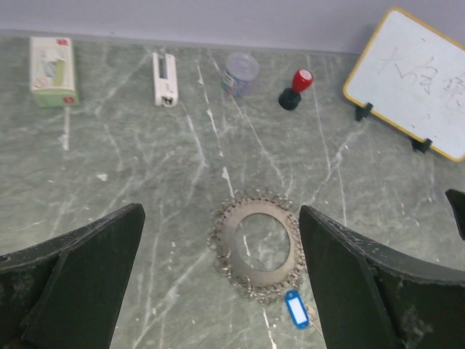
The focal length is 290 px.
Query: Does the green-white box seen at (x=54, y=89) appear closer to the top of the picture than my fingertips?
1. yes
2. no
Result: 1.
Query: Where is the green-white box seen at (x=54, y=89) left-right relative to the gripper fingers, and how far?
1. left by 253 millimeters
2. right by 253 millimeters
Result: 1.
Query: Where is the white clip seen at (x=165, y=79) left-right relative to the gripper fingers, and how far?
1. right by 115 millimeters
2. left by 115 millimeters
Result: 2.
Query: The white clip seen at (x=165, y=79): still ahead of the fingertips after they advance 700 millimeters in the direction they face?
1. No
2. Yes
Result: 1.
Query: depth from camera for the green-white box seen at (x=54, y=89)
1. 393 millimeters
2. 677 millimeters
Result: 1.
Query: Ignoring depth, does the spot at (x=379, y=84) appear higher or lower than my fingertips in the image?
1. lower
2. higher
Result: 2.
